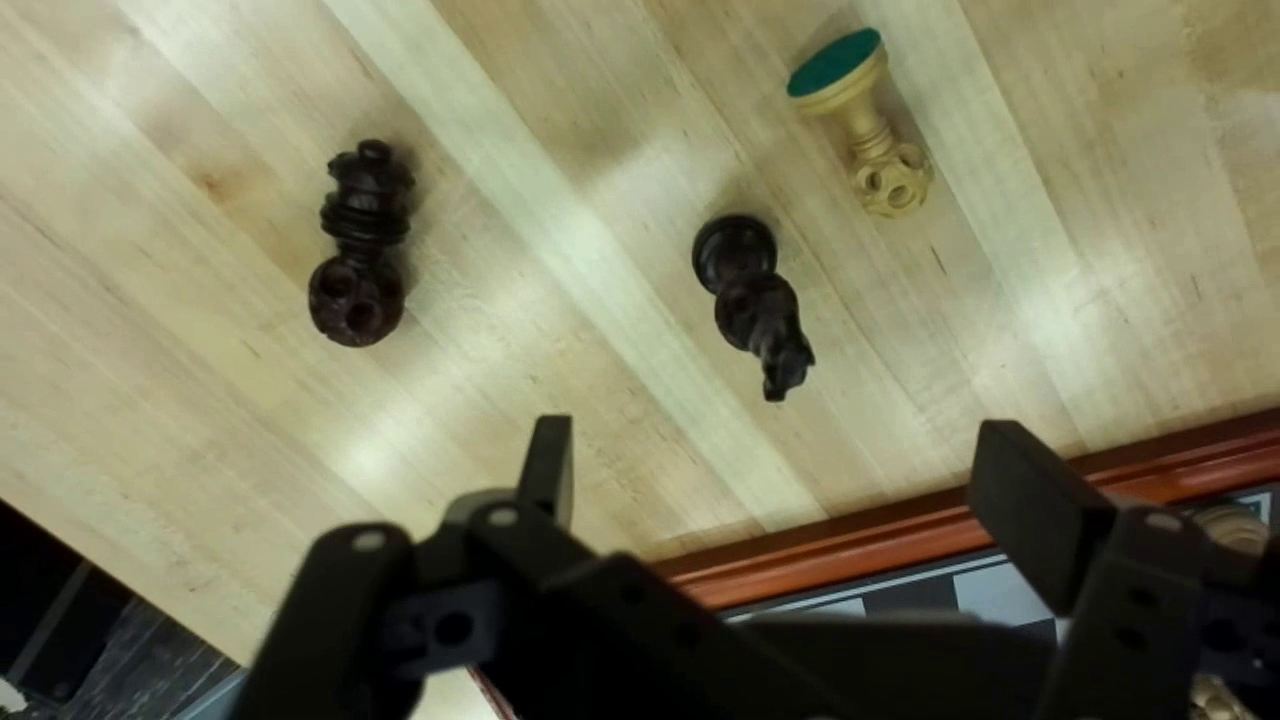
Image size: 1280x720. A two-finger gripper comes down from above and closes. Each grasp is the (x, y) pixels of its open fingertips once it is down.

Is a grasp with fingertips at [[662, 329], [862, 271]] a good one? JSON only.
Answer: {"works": true}

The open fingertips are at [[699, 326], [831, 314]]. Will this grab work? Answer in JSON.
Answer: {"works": true}

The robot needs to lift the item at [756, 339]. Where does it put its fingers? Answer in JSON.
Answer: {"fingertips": [[695, 341], [836, 294]]}

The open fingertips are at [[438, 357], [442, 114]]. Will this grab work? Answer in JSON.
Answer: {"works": false, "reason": "slips"}

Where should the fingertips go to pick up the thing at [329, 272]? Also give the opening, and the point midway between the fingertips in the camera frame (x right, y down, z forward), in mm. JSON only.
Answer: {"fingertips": [[298, 221], [444, 248]], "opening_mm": 49, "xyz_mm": [-92, -43, 251]}

